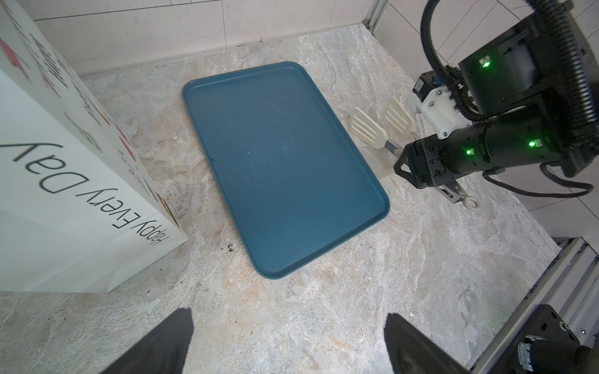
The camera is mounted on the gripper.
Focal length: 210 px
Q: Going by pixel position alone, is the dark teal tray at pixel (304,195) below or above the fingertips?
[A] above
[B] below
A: [A] above
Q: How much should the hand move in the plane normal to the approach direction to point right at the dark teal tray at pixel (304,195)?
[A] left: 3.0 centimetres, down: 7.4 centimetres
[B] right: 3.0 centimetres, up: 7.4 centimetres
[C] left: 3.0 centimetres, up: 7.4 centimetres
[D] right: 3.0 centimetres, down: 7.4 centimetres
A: [D] right: 3.0 centimetres, down: 7.4 centimetres
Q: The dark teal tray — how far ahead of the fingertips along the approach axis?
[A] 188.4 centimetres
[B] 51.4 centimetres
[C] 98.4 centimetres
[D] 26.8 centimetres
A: [D] 26.8 centimetres
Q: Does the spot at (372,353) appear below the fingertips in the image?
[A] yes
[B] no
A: [A] yes
